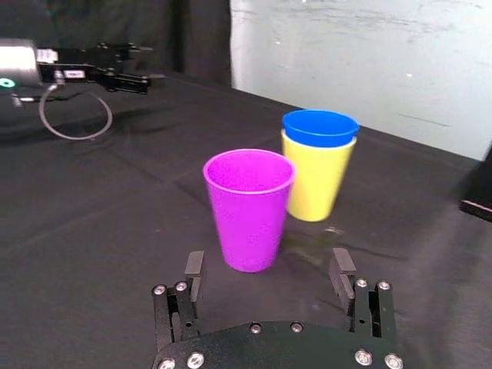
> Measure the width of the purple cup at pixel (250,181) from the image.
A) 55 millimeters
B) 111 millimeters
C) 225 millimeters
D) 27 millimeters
A
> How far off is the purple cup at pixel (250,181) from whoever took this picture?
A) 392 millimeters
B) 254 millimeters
B
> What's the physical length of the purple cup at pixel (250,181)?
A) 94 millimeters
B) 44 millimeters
A
